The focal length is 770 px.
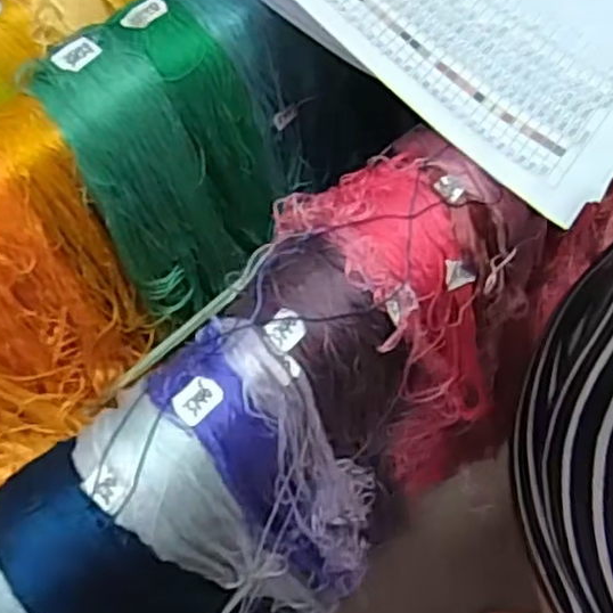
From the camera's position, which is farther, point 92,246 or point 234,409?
point 92,246

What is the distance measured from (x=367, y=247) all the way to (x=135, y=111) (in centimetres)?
16.9

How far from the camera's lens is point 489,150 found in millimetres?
478

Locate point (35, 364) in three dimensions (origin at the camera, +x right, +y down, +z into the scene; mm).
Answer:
(-186, 39, 550)

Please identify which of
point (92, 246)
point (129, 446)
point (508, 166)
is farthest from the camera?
point (92, 246)

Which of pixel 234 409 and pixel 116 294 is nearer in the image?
pixel 234 409

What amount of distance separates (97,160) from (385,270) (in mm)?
190

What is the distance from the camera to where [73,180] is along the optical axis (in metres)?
0.49

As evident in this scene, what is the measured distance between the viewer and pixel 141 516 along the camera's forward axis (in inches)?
16.92

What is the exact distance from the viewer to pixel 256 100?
1.779ft

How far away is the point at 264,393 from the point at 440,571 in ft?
3.46

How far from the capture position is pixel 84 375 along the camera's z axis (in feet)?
1.97

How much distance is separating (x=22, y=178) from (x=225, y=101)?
0.14m

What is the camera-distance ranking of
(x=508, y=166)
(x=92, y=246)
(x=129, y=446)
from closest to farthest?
1. (x=129, y=446)
2. (x=508, y=166)
3. (x=92, y=246)

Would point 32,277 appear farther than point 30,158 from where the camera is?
Yes

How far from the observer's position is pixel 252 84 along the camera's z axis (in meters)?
0.53

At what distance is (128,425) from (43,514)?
0.196 ft

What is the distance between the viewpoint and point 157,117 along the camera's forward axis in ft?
1.62

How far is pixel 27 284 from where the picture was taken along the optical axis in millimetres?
516

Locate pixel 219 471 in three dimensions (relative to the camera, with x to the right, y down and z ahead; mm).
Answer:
(-48, 91, 445)

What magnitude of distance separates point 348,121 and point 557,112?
0.17 m

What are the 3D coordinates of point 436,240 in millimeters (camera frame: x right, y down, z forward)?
(81, -41, 471)

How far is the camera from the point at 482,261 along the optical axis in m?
0.49
